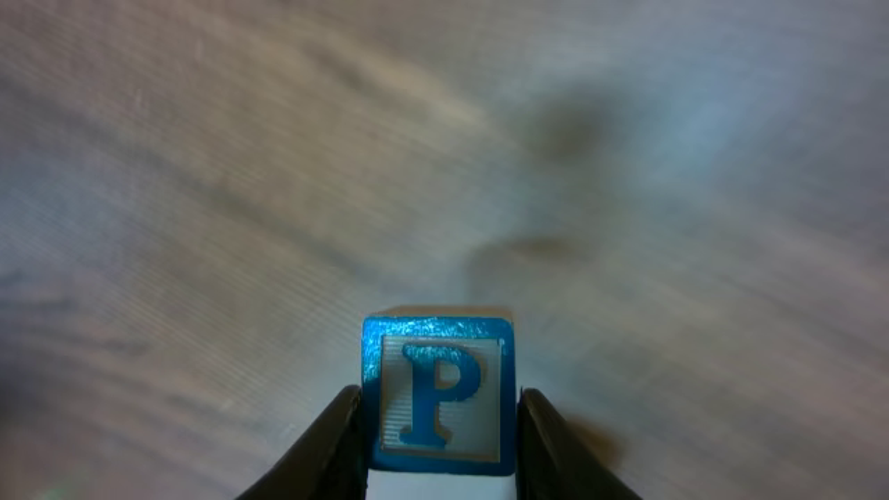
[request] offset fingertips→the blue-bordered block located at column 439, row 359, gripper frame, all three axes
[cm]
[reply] right 0.0 centimetres, then up 1.4 centimetres, then forward 0.0 centimetres
